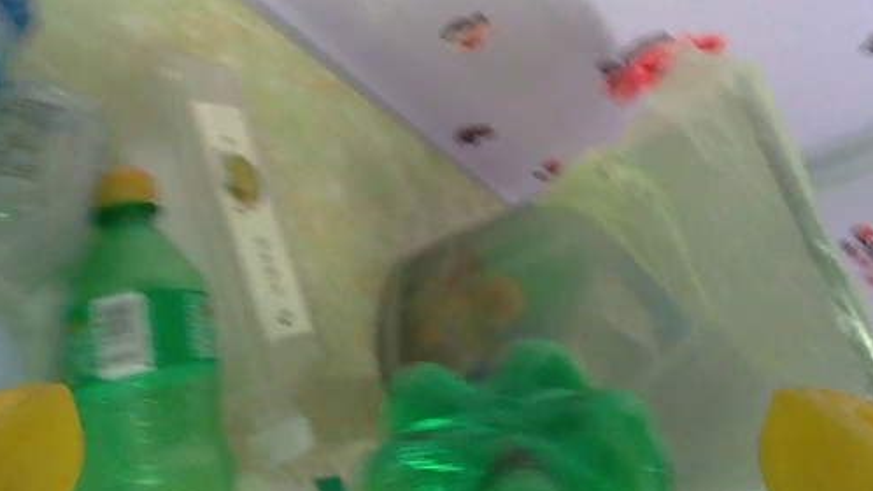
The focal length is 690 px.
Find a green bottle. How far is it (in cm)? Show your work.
Pixel: (142, 367)
Endpoints: (69, 374), (218, 373)
Apparent size = √((218 - 69)² + (374 - 373)²) = 149 px
Real size ≈ 5.6 cm
Distance from the camera = focal length · real size / apparent size = 690 · 5.6 / 149 = 25.9 cm
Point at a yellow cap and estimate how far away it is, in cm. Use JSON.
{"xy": [123, 186], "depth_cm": 30.4}
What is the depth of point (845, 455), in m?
0.08
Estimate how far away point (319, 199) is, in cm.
49.3
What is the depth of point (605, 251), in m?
0.40
